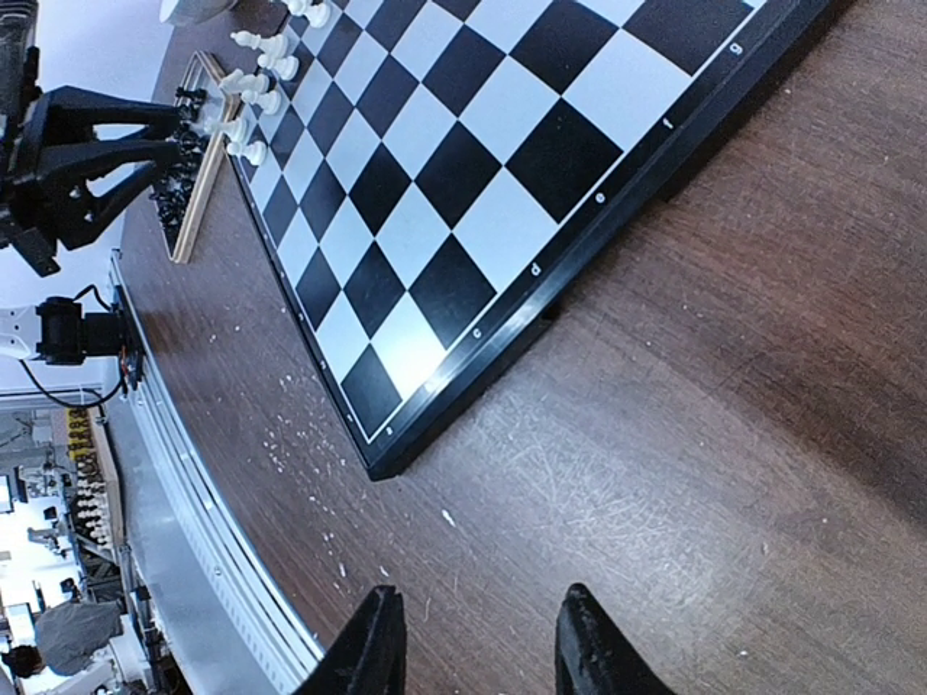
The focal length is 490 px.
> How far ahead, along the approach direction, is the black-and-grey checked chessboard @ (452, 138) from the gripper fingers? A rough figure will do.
About 13 centimetres, forward only.
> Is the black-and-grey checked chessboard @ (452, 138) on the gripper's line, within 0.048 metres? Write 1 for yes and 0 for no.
0
